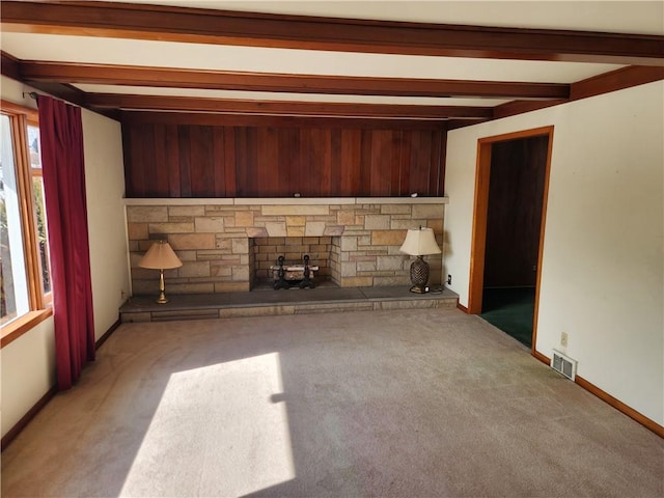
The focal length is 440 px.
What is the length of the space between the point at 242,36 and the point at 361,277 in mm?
4073

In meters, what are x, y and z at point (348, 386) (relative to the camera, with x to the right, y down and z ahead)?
(0.12, 1.06, 3.41)

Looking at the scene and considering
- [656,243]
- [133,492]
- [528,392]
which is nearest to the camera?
[133,492]

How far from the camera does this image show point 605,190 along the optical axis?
3.18 m

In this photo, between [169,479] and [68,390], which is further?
[68,390]

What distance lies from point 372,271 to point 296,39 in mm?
3999

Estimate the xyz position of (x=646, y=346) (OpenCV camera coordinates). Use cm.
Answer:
(205, 63, 288)

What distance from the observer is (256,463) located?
2498 mm

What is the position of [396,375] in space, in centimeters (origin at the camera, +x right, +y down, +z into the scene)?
(53, 103, 361)

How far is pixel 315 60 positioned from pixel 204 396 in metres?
2.45

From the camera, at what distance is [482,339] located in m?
4.42

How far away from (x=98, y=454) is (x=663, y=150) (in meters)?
3.83

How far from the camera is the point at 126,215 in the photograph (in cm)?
504

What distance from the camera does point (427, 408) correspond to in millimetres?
3098

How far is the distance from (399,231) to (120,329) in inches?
135

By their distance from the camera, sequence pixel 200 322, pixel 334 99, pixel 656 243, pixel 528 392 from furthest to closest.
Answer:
pixel 200 322 → pixel 334 99 → pixel 528 392 → pixel 656 243

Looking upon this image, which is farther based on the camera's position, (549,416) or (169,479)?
(549,416)

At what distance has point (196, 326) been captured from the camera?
15.4ft

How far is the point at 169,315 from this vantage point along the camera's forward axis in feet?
15.9

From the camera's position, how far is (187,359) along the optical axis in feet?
12.7

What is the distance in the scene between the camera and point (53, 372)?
3.25 meters

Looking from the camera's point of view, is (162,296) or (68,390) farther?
(162,296)

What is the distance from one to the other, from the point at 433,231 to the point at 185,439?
3.91 meters
